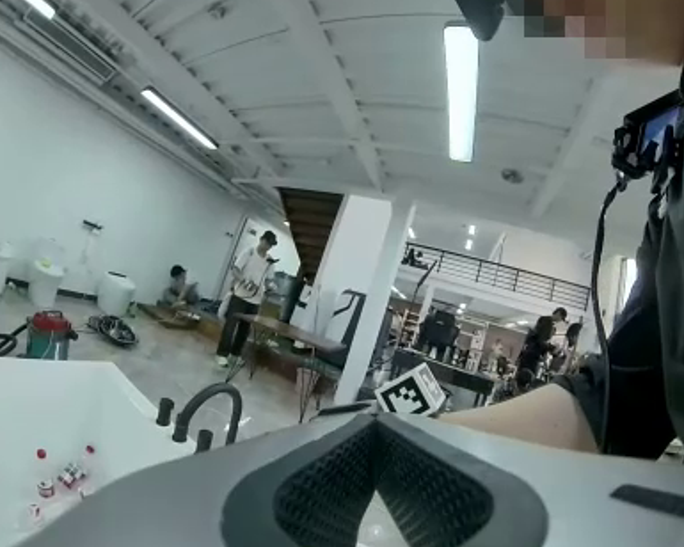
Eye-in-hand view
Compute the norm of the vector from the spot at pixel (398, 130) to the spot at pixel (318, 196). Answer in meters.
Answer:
2.10 metres
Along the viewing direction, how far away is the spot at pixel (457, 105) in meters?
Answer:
1.56 metres
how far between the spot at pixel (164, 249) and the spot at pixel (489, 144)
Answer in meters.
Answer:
5.08 metres
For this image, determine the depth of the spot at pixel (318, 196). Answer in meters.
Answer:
4.37 metres
